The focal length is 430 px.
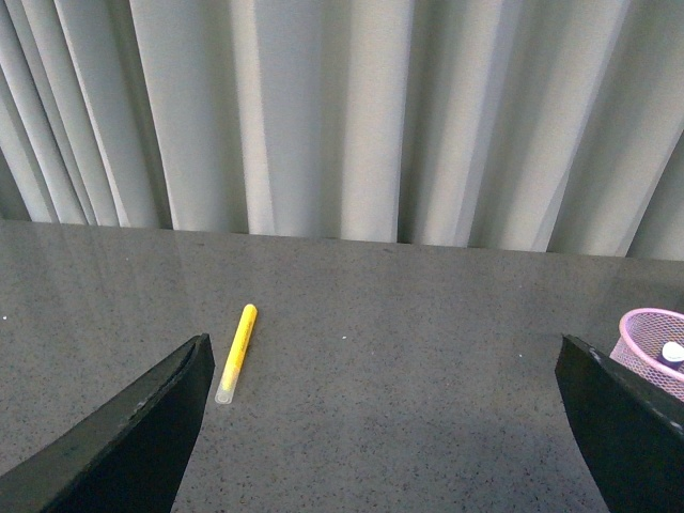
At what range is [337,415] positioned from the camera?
0.388 metres

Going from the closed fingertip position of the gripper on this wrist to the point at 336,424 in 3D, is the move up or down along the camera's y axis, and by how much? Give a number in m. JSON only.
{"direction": "down", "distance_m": 0.123}

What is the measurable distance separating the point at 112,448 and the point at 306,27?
0.557 meters

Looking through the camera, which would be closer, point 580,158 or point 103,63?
point 103,63

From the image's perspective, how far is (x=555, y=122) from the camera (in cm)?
56.7

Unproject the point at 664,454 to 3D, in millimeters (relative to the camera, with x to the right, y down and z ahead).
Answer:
(54, 32, 71)

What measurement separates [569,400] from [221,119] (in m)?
0.606

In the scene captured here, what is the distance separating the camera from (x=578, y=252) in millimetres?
680

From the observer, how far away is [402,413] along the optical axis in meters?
0.393

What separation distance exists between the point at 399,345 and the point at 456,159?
0.282 meters

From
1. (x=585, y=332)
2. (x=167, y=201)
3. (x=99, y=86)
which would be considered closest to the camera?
(x=585, y=332)

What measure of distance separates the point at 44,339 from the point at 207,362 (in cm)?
46.5

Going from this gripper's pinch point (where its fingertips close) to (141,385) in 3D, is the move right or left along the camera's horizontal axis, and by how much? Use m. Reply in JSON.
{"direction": "left", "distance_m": 0.046}

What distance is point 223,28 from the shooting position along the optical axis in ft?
1.764

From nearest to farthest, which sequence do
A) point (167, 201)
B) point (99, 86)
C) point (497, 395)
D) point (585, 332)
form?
1. point (497, 395)
2. point (585, 332)
3. point (99, 86)
4. point (167, 201)

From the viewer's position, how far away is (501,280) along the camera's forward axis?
593 millimetres

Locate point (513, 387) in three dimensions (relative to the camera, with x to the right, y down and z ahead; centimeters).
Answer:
(17.2, 12.5, 42.6)

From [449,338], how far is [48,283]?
0.506m

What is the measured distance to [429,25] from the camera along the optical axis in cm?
53.3

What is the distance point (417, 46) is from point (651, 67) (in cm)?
29.7

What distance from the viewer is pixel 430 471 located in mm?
345

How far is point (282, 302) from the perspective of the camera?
52.7cm

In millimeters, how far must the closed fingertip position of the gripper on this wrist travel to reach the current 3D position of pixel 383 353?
367

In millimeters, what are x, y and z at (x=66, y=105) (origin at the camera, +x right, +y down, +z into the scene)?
(-360, -206, 552)

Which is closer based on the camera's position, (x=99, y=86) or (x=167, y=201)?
(x=99, y=86)

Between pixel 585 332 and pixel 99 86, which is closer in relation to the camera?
pixel 585 332

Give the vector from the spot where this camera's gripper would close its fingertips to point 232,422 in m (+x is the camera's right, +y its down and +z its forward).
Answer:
(-0.105, 0.120, 0.274)
